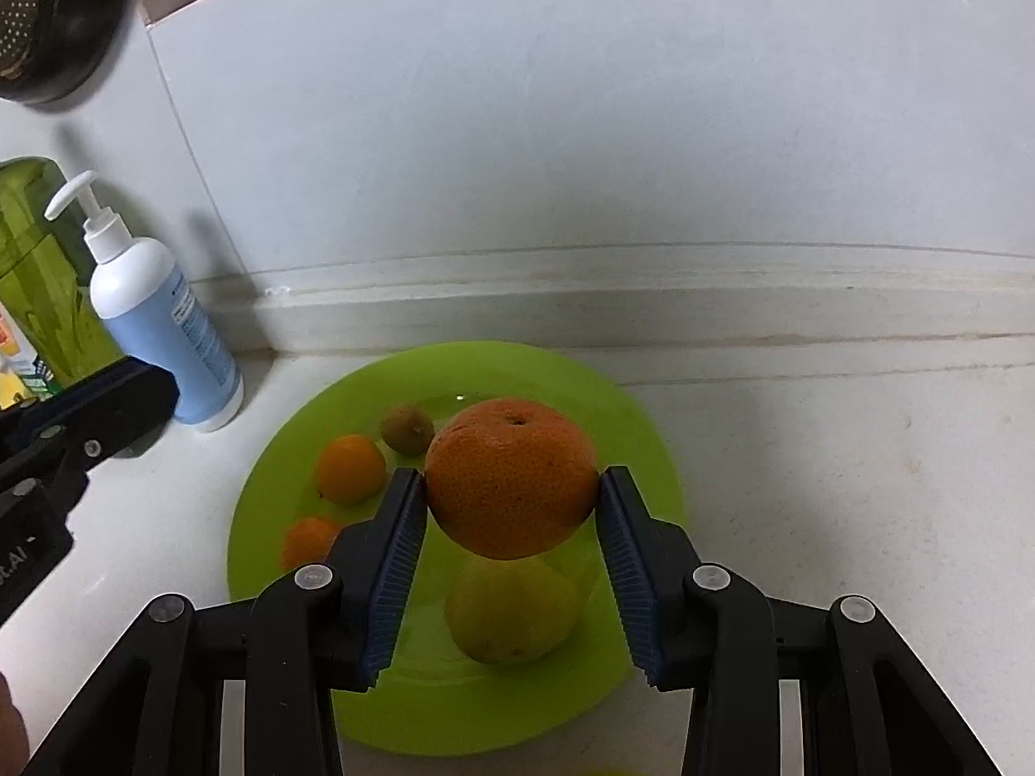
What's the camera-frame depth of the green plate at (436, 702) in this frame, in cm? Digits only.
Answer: 16.5
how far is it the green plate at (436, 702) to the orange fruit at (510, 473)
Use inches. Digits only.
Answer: 5.1
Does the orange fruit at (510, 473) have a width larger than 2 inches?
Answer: no
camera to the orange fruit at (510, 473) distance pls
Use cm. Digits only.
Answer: 10.8
